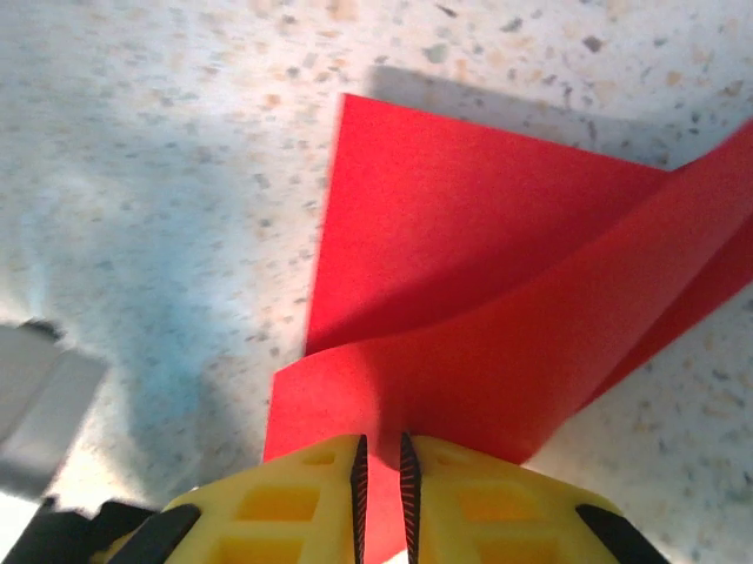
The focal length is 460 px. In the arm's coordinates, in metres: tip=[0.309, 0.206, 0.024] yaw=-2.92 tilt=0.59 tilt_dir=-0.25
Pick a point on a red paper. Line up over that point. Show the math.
Red paper: at (502, 270)
Where the gripper would land: (386, 456)
Error right in the picture ≈ 0.022 m
Error up in the picture ≈ 0.040 m
Picture right, in the arm's axes = (cos(yaw), sin(yaw)) = (cos(-2.92), sin(-2.92)) = (-0.976, -0.220)
Picture up, in the arm's axes = (-sin(yaw), cos(yaw)) = (0.220, -0.976)
Move = error right × picture right + error up × picture up = 0.022 × (-0.976, -0.220) + 0.040 × (0.220, -0.976) = (-0.013, -0.044) m
Goal = tip + move = (0.309, 0.206) + (-0.013, -0.044) = (0.296, 0.162) m
Length of the move = √((-0.013)² + (-0.044)²) = 0.046 m
Lined up before the move (within 0.02 m)? 0.046 ≥ 0.02, so no
